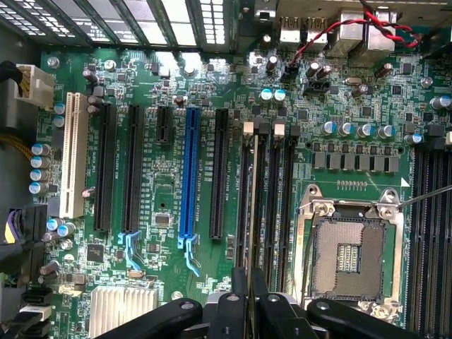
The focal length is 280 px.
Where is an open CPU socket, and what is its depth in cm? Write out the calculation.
Pixel: (350, 257)
Edges: (295, 250), (402, 255)
Size in pixels = √((402 - 295)² + (255 - 250)²) = 107 px
Physical size ≈ 7.7 cm
Distance = focal length · physical size / size in pixels = 280 · 7.7 / 107 = 20.1 cm
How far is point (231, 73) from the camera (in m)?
0.202
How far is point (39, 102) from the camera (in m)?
0.188
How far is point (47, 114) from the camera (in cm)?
20.2
